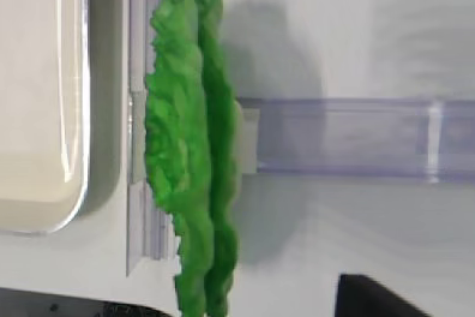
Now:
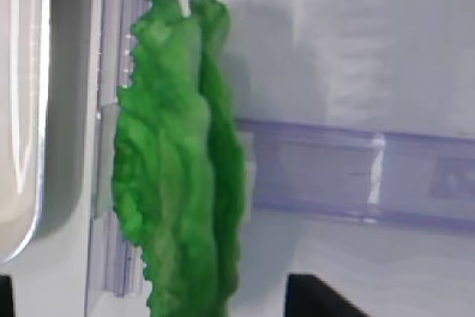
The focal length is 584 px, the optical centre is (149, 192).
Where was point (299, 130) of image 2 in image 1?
[298, 104]
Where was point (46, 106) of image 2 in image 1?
[87, 96]
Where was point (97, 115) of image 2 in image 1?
[129, 103]
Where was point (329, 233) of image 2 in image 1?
[331, 192]
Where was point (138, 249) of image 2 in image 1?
[170, 215]
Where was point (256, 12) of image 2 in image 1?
[255, 9]
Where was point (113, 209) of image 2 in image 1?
[147, 181]
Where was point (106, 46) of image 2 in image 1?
[134, 47]
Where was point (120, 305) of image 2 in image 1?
[157, 267]
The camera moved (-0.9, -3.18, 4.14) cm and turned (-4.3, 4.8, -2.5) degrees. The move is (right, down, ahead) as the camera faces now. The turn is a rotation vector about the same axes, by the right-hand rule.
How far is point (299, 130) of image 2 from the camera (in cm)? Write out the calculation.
Match in image 1: (298, 104)
Lens distortion: small
With the camera's turn undone = (298, 104) rotated by (4.3, -4.8, 2.5) degrees = (253, 66)
Parallax in y = 66 - 130 = -64 px
Pixels from centre = 66 - 192 = -126 px
Depth = (focal length · move down - pixels from centre · move ahead) / parallax = (584 · (-3.18) - (-126) · 4.14) / (-64) = (-1857.12 - (-521.64)) / (-64) = -1335.48 / (-64) = 20.9 cm
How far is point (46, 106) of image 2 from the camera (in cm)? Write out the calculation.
Match in image 1: (87, 96)
Lens distortion: small
With the camera's turn undone = (87, 96) rotated by (4.3, -4.8, 2.5) degrees = (41, 45)
Parallax in y = 45 - 106 = -61 px
Pixels from centre = 45 - 192 = -147 px
Depth = (focal length · move down - pixels from centre · move ahead) / parallax = (584 · (-3.18) - (-147) · 4.14) / (-61) = (-1857.12 - (-608.58)) / (-61) = -1248.54 / (-61) = 20.5 cm
